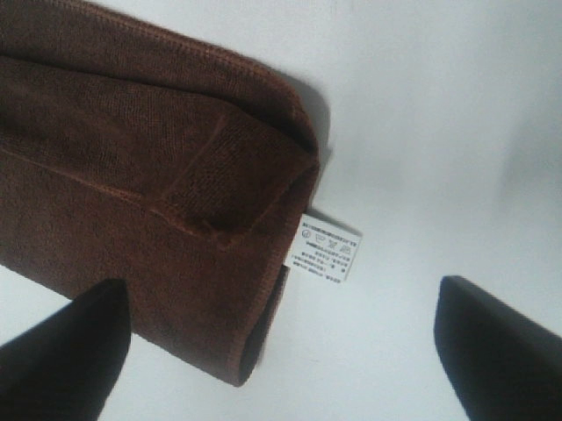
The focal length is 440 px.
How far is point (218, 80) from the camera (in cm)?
19.0
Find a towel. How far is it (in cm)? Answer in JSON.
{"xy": [159, 153], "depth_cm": 20.4}
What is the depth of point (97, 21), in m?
0.20
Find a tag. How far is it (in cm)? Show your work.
Location: (322, 249)
Endpoints: (293, 239), (352, 261)
Size in the image = √((352 − 293)² + (261 − 239)²) = 63 px
Physical size ≈ 2.8 cm
Distance from the camera = focal length × physical size ÷ size in the image = 440 × 2.8 ÷ 63 = 19.6 cm
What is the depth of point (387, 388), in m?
0.21
